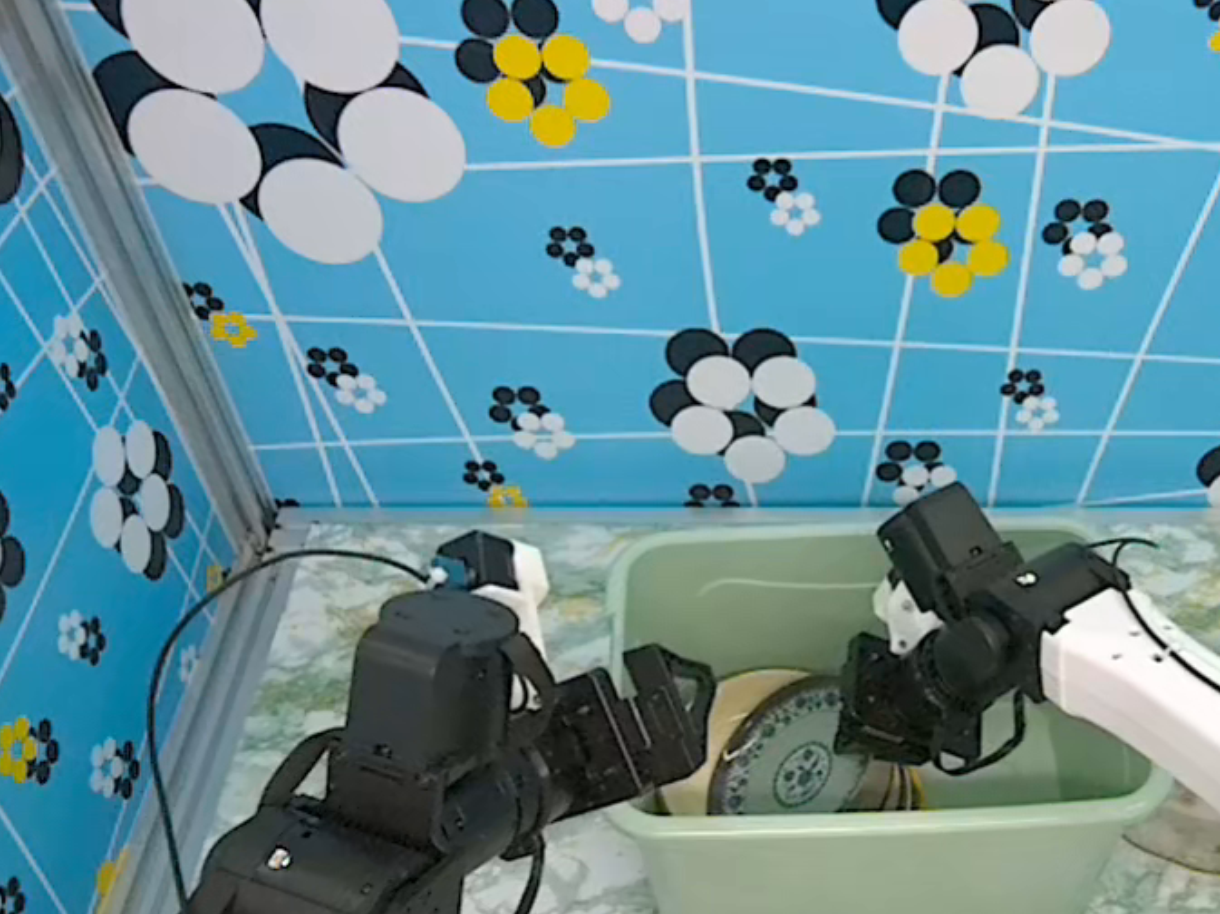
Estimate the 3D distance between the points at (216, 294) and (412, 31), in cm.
29.4
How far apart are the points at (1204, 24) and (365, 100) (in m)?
0.597
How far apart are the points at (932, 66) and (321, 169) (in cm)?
45.8
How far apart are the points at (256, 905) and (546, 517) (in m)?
0.780
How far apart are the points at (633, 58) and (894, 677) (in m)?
0.475
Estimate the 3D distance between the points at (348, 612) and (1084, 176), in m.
0.708
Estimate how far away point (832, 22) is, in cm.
93.1
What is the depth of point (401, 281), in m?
1.084
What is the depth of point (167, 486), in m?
1.134
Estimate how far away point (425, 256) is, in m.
1.060
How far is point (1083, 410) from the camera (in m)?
1.193
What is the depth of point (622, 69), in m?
0.947
